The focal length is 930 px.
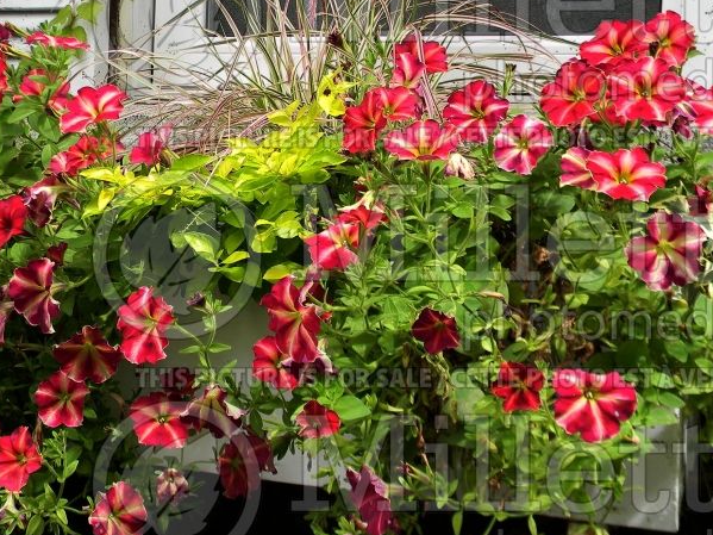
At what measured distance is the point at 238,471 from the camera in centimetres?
99

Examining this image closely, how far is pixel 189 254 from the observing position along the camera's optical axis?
1029 millimetres

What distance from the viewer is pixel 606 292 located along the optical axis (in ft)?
3.16

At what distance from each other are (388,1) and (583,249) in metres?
0.64

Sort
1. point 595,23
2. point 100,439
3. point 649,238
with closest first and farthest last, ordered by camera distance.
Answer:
point 649,238, point 100,439, point 595,23

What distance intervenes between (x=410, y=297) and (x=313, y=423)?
0.53 feet

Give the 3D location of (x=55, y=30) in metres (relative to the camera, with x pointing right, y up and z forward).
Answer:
(-0.45, 0.36, 1.35)

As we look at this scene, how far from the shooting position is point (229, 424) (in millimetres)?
959

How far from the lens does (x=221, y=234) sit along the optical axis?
1.05 metres

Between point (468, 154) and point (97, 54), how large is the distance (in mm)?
755

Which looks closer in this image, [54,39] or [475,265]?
[475,265]

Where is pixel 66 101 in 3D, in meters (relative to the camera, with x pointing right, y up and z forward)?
(-0.37, 0.21, 1.15)

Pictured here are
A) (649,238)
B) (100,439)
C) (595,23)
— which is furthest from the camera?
(595,23)

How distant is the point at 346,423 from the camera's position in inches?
37.5

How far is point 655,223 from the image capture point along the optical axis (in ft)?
2.99

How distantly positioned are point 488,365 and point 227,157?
381 mm

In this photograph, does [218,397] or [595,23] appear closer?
[218,397]

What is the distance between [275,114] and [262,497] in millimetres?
724

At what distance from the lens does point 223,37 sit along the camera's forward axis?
5.32ft

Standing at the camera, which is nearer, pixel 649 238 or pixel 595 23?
pixel 649 238

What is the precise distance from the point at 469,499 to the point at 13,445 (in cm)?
49

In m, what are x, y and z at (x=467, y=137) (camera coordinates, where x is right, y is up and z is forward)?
(0.12, 0.14, 1.04)

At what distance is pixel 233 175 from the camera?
3.45ft
